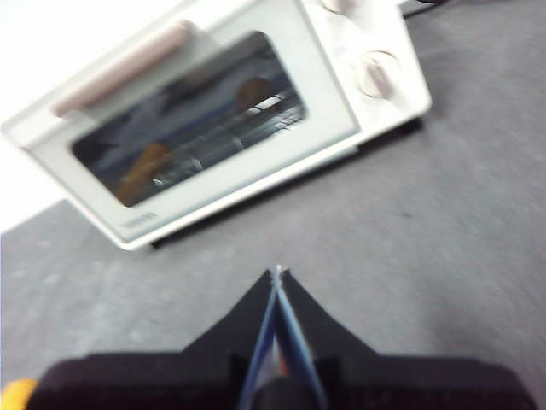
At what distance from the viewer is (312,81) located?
1.084 ft

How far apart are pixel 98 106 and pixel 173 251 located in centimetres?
17.7

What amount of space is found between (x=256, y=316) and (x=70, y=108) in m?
0.289

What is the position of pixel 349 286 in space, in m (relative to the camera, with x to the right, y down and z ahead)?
(0.050, 0.060, 0.279)

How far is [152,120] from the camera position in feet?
1.151

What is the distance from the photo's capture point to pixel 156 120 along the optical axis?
35.1cm

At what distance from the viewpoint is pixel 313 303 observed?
0.103m

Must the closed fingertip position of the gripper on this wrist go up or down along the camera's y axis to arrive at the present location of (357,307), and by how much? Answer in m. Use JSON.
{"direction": "down", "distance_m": 0.045}

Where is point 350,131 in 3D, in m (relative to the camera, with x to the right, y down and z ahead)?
(0.065, -0.067, 0.357)

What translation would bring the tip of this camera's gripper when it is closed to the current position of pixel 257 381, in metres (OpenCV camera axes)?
(-0.005, 0.014, -0.046)

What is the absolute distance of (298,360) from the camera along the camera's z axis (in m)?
0.088

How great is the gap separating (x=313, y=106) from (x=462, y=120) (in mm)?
138

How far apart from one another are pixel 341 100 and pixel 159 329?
0.263m

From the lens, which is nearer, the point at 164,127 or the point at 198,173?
the point at 164,127

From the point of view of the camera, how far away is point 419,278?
0.837 feet

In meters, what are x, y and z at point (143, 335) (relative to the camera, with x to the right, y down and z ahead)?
(-0.125, 0.121, 0.355)

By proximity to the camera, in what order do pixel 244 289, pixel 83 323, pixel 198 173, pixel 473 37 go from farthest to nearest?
pixel 473 37 → pixel 83 323 → pixel 198 173 → pixel 244 289

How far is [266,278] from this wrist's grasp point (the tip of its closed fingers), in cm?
1.5

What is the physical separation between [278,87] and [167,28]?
9.9cm

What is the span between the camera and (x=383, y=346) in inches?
9.18

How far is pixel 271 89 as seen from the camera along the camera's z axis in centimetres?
33.7

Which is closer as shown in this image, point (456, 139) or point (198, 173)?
point (456, 139)

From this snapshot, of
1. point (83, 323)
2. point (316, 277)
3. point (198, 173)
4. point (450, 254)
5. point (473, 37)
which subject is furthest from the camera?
point (473, 37)

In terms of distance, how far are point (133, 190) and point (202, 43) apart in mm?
170

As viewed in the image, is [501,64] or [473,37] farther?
[473,37]

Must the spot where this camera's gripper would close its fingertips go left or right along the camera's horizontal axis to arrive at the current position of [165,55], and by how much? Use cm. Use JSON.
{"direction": "left", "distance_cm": 8.7}

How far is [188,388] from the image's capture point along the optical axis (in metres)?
0.052
